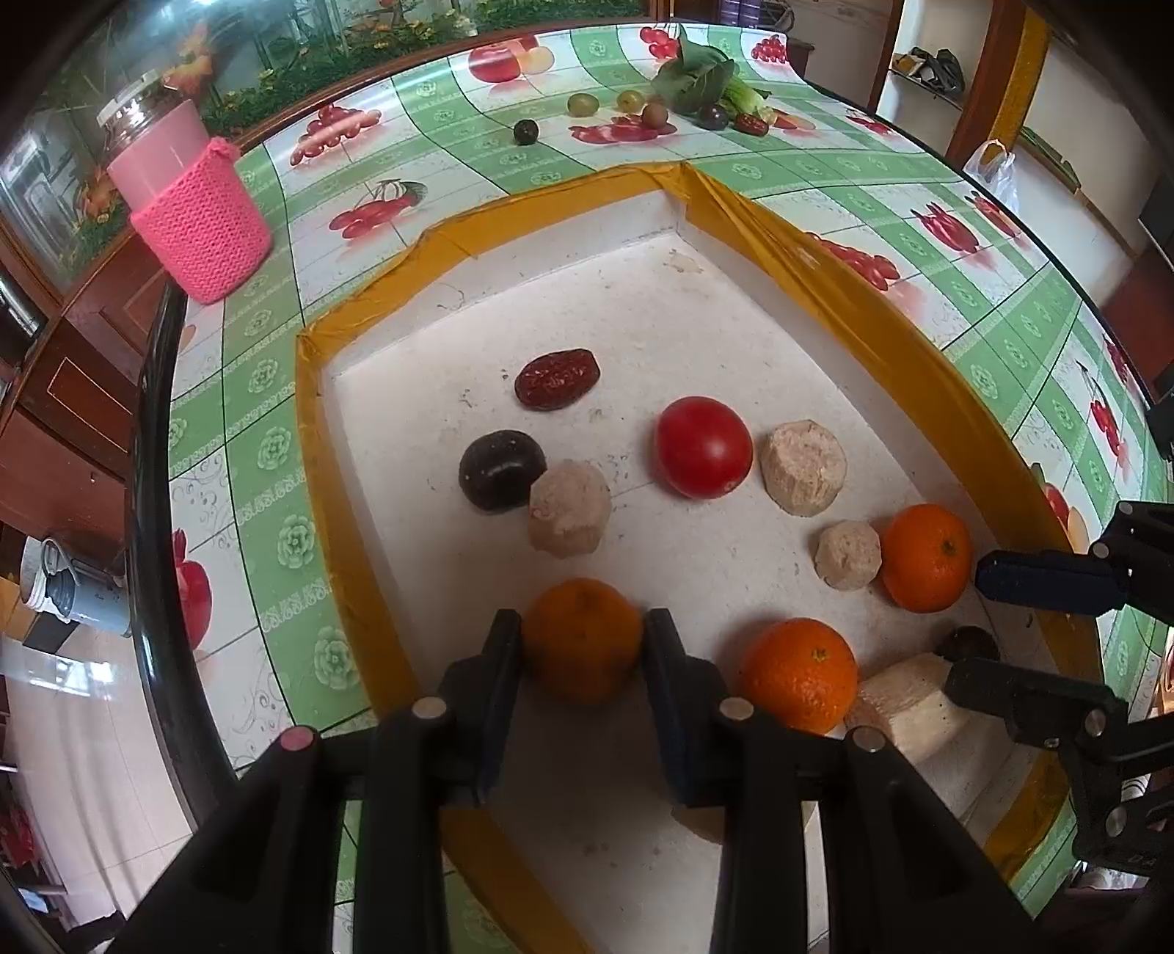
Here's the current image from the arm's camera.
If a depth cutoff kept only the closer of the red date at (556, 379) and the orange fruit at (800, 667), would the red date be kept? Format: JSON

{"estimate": "no"}

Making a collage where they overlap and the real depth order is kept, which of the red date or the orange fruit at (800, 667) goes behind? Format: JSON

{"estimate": "the red date"}

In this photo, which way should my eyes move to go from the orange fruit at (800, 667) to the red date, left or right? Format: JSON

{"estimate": "left"}

